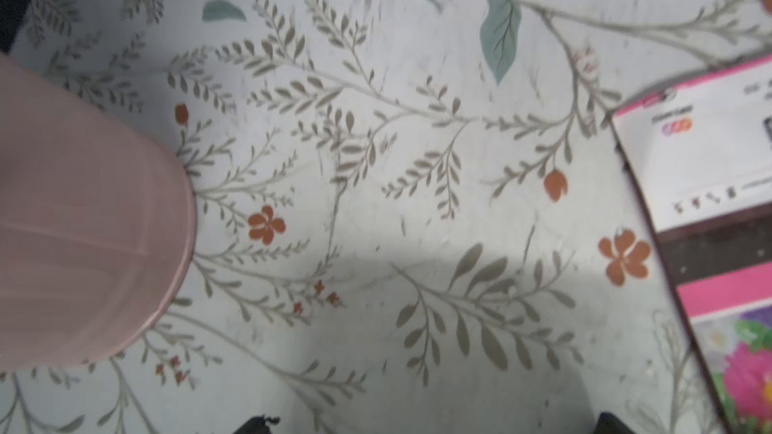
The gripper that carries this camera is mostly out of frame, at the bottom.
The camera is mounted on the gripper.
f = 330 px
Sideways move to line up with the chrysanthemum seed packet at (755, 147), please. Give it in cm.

10.9 cm to the right

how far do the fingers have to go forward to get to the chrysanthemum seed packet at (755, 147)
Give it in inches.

1.9 in

